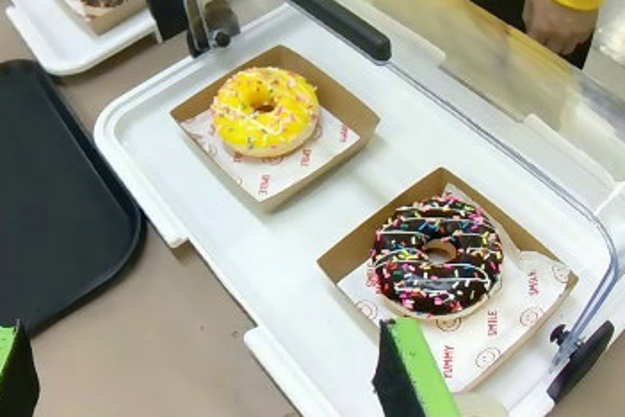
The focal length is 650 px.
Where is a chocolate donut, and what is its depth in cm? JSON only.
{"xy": [430, 284], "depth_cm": 43.0}
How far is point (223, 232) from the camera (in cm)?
55.5
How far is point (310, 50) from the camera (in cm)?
66.5
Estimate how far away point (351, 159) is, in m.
0.553
